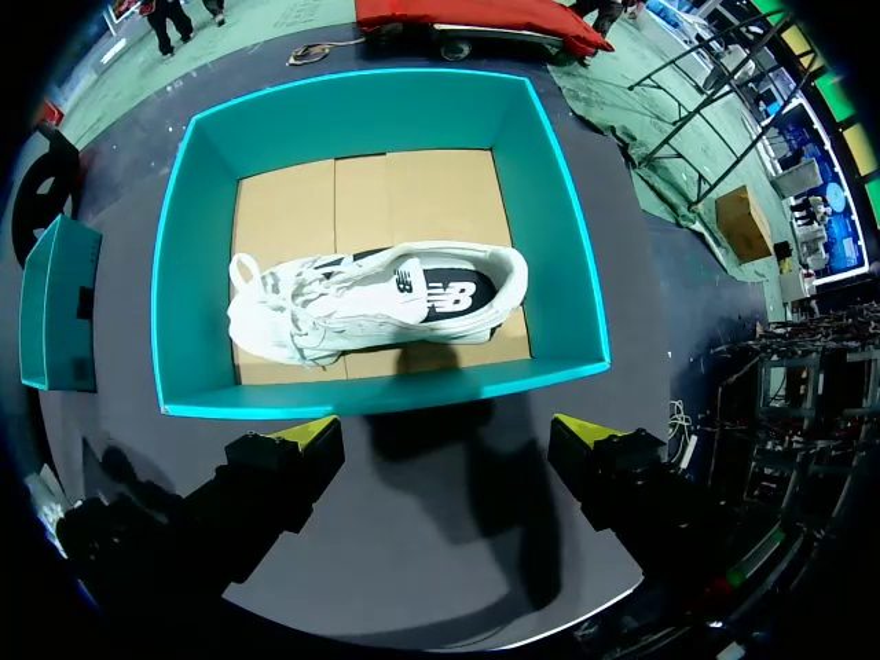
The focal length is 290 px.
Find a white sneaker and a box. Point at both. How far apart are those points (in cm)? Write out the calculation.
White sneaker: at (307, 310), depth ≈ 22.2 cm
Box: at (316, 123), depth ≈ 24.8 cm
Gap across the image ≈ 21.2 cm
Depth gap = 24.8 - 22.2 = 2.6 cm
Distance = √(gap across the image² + depth gap²) = √(21.2² + 2.6²) = 21.4 cm
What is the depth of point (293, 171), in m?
0.309
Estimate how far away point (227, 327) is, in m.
0.273
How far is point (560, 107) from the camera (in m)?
1.364
